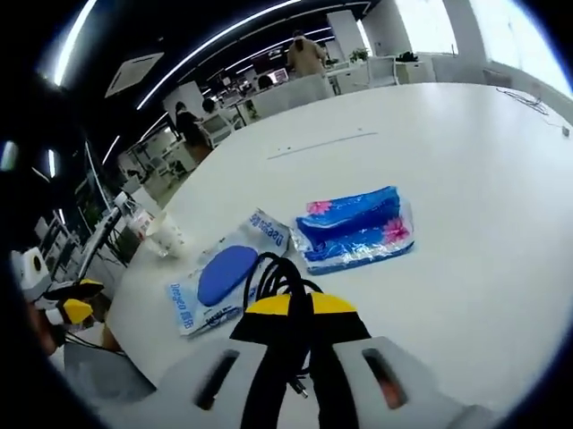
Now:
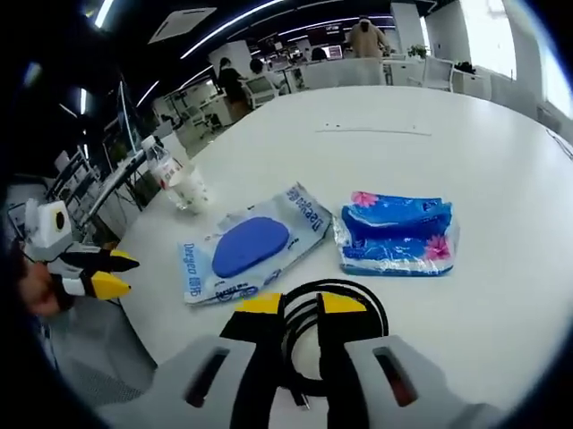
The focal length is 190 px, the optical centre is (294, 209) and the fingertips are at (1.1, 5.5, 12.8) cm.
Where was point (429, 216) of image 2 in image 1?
[377, 204]
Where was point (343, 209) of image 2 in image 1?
[297, 220]
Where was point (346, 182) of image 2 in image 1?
[301, 197]
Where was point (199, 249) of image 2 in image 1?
[184, 288]
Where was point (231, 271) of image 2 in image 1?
[215, 298]
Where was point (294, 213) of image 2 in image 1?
[258, 235]
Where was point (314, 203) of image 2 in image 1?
[274, 222]
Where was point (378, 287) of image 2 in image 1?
[343, 280]
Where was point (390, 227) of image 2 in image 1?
[343, 224]
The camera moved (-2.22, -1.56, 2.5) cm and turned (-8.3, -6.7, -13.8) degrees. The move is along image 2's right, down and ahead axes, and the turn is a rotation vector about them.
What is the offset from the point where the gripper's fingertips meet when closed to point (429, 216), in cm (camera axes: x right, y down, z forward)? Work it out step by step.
Same point in image 1: (377, 204)
Lens distortion: too large to triangulate
Estimated depth ≈ 15.8 cm
Right of the camera ≈ 13.7 cm
Down from the camera ≈ 0.7 cm
Offset = (right, down, depth) - fingertips = (13.7, 0.7, 15.8) - (1.1, 5.5, 12.8) = (12.6, -4.8, 3.0) cm
Would closing now pinch that exact spot? no
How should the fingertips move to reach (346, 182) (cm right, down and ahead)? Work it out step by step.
Same point in image 1: (301, 197)
Lens distortion: too large to triangulate
Estimated depth ≈ 28.2 cm
Right of the camera ≈ 8.0 cm
Down from the camera ≈ -4.1 cm
Offset = (right, down, depth) - fingertips = (8.0, -4.1, 28.2) - (1.1, 5.5, 12.8) = (6.9, -9.6, 15.4) cm
Would closing now pinch that exact spot? no
